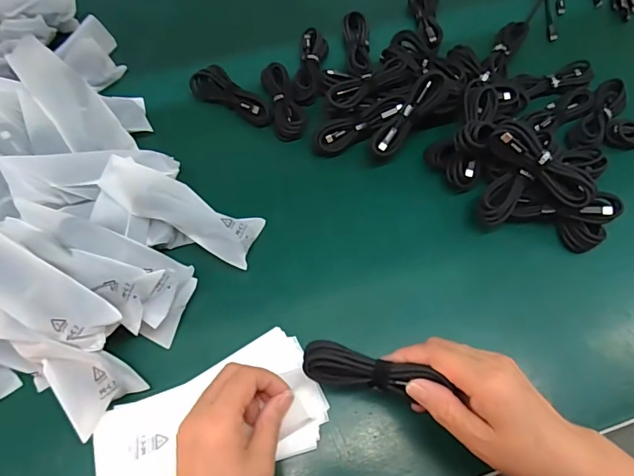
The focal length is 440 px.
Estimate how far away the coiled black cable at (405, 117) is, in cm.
45.7
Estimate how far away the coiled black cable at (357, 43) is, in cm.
54.2
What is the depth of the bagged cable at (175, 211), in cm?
40.9
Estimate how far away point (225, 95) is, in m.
0.498
